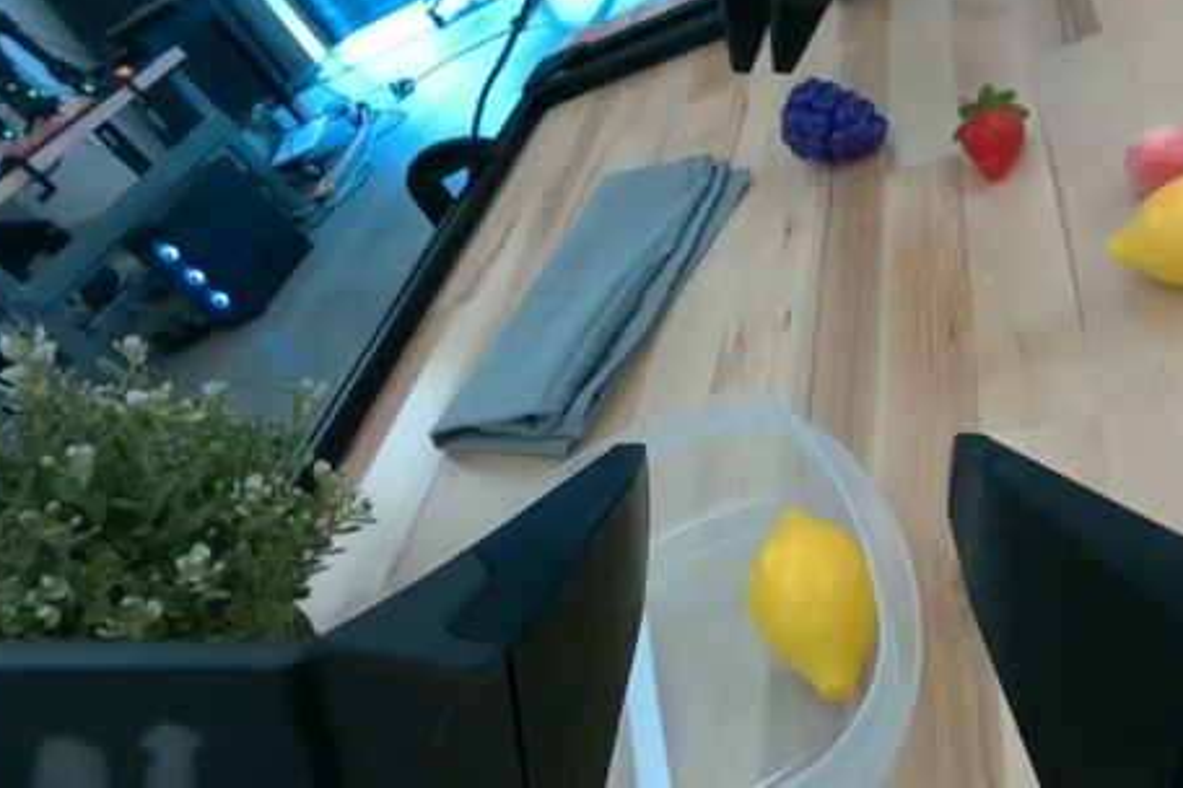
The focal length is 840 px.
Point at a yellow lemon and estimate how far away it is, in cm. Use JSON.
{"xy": [813, 602], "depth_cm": 26.5}
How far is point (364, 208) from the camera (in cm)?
357.0
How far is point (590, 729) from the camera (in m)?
0.077
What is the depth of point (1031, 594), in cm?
8.3
